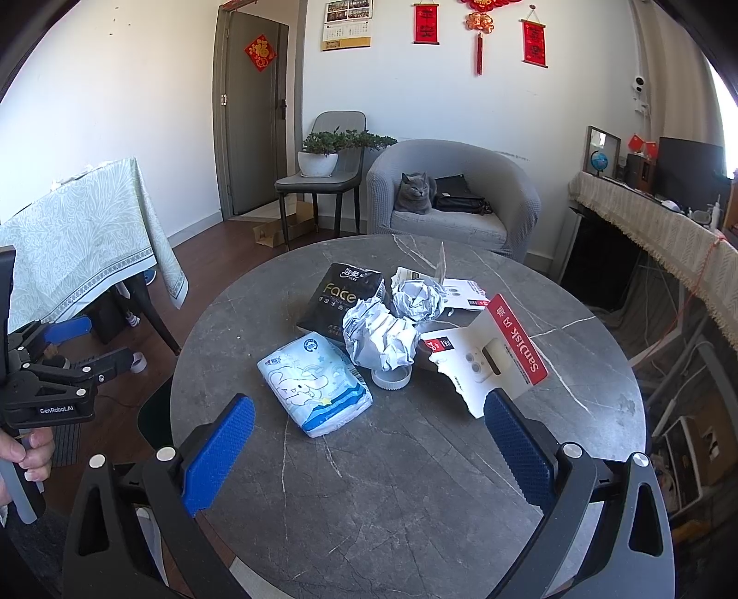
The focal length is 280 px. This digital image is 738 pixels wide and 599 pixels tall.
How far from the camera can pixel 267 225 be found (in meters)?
1.745

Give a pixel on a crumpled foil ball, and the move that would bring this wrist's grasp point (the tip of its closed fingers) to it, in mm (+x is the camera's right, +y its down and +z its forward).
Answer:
(380, 338), offset (7, -17, 65)

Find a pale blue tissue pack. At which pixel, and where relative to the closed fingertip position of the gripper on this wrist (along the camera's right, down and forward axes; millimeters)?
[315, 384], offset (-38, 15, 62)

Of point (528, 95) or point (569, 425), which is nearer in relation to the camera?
point (569, 425)

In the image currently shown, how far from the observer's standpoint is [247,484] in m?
0.137

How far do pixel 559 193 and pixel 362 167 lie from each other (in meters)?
1.177

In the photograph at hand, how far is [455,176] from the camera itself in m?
1.331

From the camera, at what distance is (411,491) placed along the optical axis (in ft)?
0.463

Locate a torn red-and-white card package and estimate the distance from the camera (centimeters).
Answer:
[493, 360], 21.3 centimeters

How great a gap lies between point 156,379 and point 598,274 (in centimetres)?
210.1

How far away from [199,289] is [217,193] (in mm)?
1250

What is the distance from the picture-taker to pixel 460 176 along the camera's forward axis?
132.8 cm

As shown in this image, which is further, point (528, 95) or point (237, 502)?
point (528, 95)

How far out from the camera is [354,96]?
134.7 centimetres

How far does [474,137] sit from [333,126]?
0.822 meters

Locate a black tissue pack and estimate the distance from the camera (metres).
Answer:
(341,300), 0.238 metres

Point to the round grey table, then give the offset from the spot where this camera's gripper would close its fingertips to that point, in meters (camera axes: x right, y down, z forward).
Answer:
[415, 483], offset (0.027, 0.067, 0.016)

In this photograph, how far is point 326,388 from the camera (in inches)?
7.41

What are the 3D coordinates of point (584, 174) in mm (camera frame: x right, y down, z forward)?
(1183, -745, 1072)

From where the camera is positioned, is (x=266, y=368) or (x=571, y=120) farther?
(x=571, y=120)

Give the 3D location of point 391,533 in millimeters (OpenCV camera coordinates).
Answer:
(13, 122, 119)

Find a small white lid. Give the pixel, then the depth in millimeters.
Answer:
(391, 378), 203 millimeters

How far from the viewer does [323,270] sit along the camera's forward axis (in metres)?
0.352
